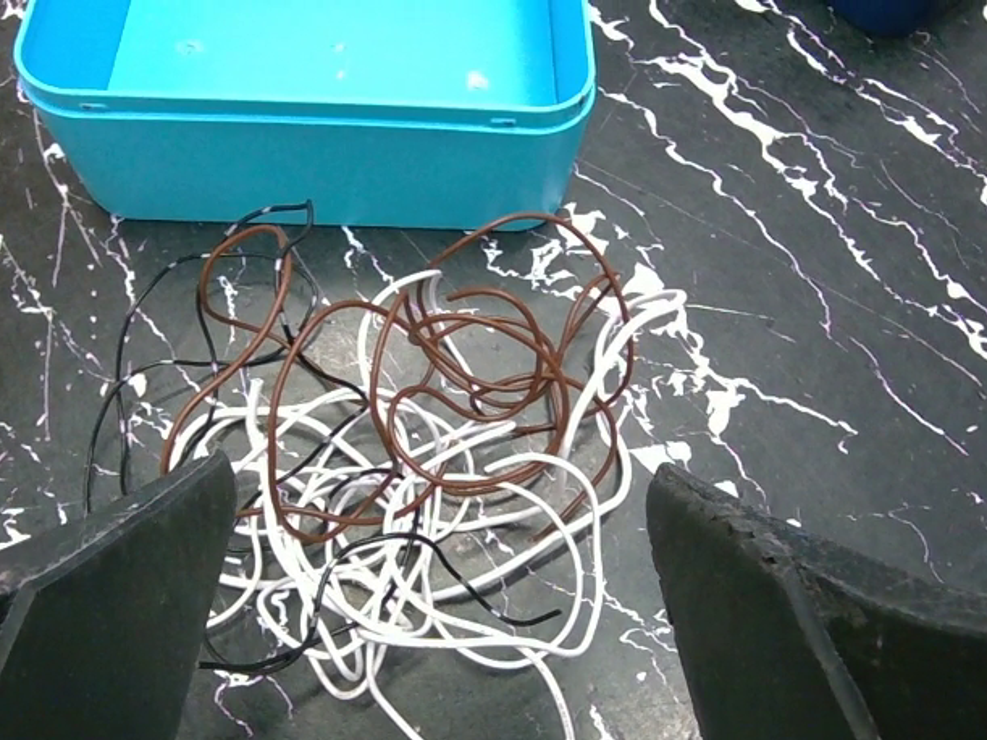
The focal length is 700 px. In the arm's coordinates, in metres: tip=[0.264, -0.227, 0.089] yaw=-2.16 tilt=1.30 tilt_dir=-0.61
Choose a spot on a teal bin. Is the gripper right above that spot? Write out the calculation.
Teal bin: at (390, 109)
Going straight down, the gripper lands at: (424, 547)
Offset right in the image: about -0.013 m
Offset up in the image: about 0.121 m
Image right, in the arm's axes = (cos(yaw), sin(yaw)) = (cos(-2.16), sin(-2.16)) = (-0.556, -0.831)
Image up, in the arm's axes = (-sin(yaw), cos(yaw)) = (0.831, -0.556)
Move = offset right * image right + offset up * image up = -0.013 * (-0.556, -0.831) + 0.121 * (0.831, -0.556) = (0.108, -0.056) m
Target = tip + move = (0.264, -0.227) + (0.108, -0.056) = (0.372, -0.283) m
Distance to move = sqrt(0.108^2 + (-0.056)^2) = 0.122 m
Lined up (within 0.02 m)? 0.122 >= 0.02, so no
